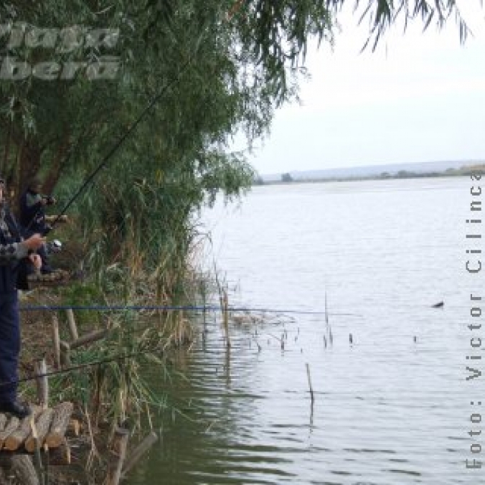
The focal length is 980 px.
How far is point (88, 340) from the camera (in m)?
9.352
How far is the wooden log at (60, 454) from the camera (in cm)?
616.4
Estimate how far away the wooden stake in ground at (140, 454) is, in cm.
731.2
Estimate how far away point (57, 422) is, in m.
6.281
